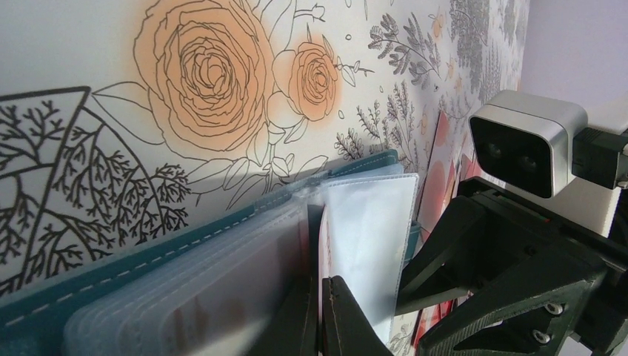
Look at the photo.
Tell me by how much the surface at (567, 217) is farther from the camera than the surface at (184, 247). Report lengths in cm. 9.1 cm
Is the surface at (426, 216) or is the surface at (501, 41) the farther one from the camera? the surface at (501, 41)
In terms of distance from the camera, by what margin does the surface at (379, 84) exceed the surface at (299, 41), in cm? 4.8 cm
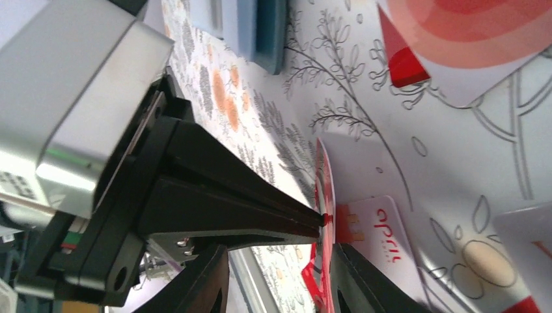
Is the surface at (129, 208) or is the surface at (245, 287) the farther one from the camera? the surface at (245, 287)
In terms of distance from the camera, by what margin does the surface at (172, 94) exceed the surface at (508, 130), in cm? 8.0 cm
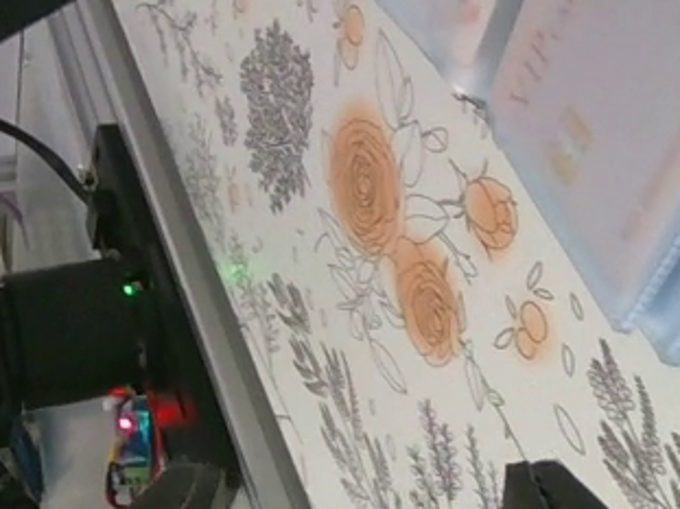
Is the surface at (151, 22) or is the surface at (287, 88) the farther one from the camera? the surface at (151, 22)
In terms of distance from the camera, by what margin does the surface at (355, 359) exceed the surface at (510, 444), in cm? 6.3 cm
